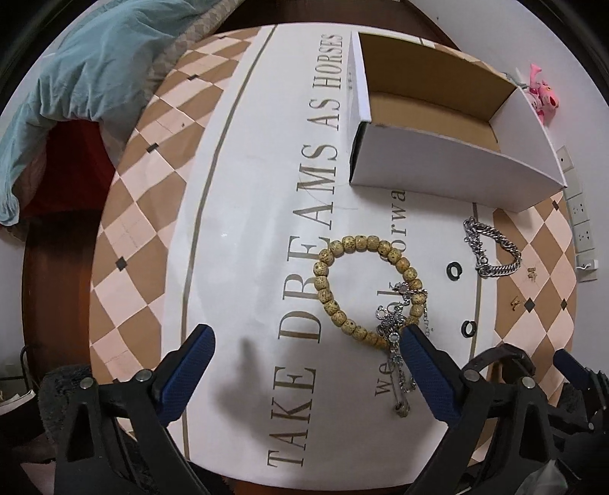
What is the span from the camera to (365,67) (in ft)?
0.511

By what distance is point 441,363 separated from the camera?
0.244 feet

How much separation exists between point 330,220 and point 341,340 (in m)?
0.083

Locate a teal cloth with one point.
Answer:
(95, 65)

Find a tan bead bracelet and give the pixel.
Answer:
[362, 284]

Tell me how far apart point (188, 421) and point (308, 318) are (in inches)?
5.42

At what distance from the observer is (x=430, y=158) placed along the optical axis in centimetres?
11.8

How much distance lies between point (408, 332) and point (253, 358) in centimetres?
10.3

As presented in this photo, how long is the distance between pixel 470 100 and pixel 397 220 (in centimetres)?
17.3

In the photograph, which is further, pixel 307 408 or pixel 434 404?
pixel 307 408

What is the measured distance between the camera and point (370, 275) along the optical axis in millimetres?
155

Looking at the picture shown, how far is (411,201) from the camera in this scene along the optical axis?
0.535 feet

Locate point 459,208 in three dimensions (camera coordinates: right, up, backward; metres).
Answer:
(0.128, 0.041, -0.160)

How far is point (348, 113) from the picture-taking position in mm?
180

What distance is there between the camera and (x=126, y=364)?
0.151 m

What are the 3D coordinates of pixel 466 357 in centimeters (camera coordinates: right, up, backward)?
(12.6, -7.7, -14.0)

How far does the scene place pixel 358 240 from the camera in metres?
0.156

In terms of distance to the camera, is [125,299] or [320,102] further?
[320,102]

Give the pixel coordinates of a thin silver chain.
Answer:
[396, 343]

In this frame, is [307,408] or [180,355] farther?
[307,408]
